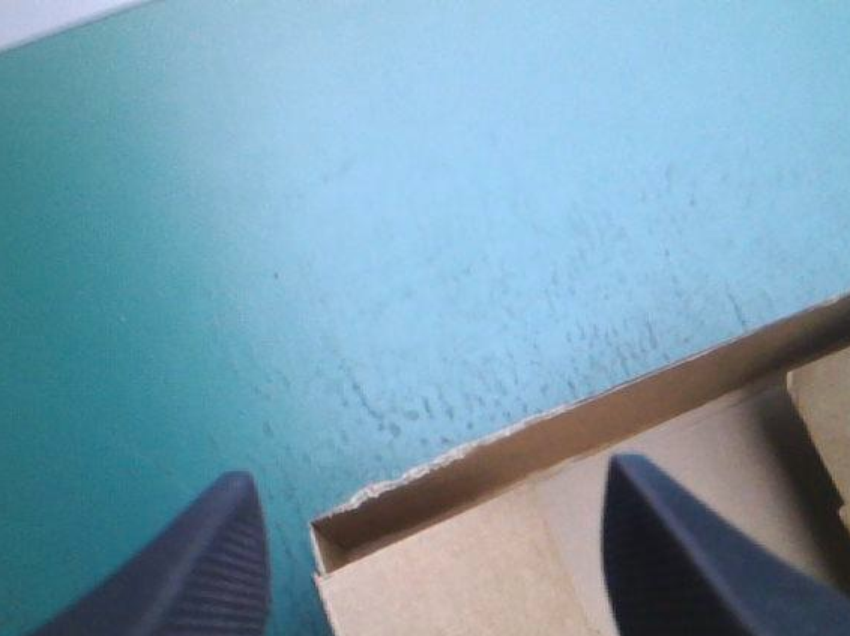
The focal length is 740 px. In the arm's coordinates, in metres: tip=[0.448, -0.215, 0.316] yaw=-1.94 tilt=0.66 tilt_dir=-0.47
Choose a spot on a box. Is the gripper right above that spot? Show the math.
Box: at (404, 566)
Going straight down, the gripper lands at: (394, 540)
Gap right in the picture ≈ 0.000 m
Gap up in the picture ≈ -0.009 m
Picture right, in the arm's axes = (cos(yaw), sin(yaw)) = (cos(-1.94), sin(-1.94)) = (-0.361, -0.933)
Picture up, in the arm's axes = (-sin(yaw), cos(yaw)) = (0.933, -0.361)
Move = gap right × picture right + gap up × picture up = 0.000 × (-0.361, -0.933) + (-0.009) × (0.933, -0.361) = (-0.008, 0.003) m
Target = tip + move = (0.448, -0.215) + (-0.008, 0.003) = (0.440, -0.212) m
Length of the move = √((-0.008)² + 0.003²) = 0.009 m
Lined up (within 0.02 m)? 0.009 < 0.02, so yes
